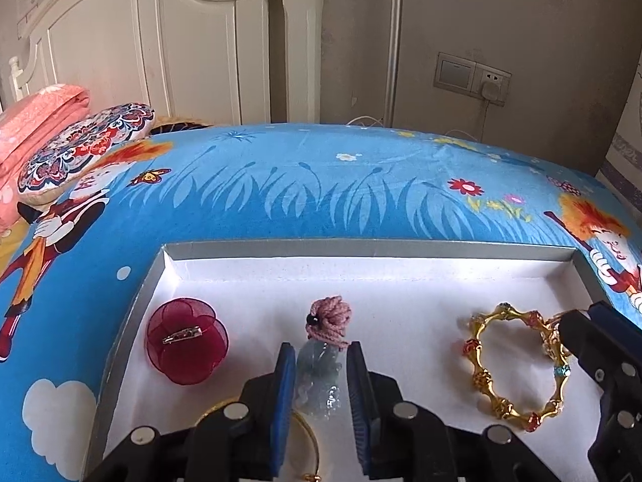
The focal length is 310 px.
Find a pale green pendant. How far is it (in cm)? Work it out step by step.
Location: (319, 378)
Opposite edges: (311, 414), (331, 296)
Apparent size = sqrt((331 - 311)**2 + (414 - 296)**2) = 120 px
True size ~ 5.4 cm
Depth = focal length * true size / apparent size = 310 * 5.4 / 120 = 13.9 cm
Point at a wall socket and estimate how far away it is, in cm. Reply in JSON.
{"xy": [473, 76], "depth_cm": 52.6}
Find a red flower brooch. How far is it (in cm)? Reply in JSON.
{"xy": [186, 341], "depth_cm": 13.4}
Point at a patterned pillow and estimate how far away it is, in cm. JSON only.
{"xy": [86, 147], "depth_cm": 42.9}
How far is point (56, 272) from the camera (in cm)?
19.3
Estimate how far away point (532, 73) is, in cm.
46.3
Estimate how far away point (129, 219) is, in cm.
23.5
